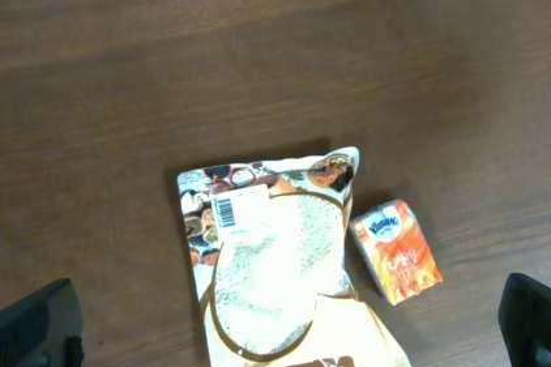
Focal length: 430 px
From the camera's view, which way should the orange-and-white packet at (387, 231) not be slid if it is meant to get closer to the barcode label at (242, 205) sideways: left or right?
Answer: Right.
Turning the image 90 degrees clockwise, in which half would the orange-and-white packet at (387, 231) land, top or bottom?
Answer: Bottom.
